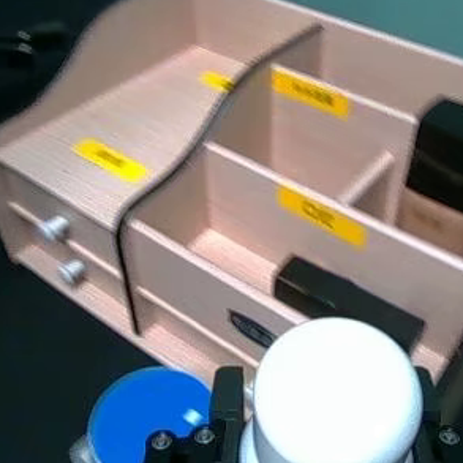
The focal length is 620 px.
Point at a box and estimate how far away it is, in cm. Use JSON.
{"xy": [222, 135], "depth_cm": 33.6}
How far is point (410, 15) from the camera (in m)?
0.535
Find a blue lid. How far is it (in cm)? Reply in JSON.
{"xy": [147, 400], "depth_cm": 26.6}
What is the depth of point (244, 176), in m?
0.320
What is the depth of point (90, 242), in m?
0.337
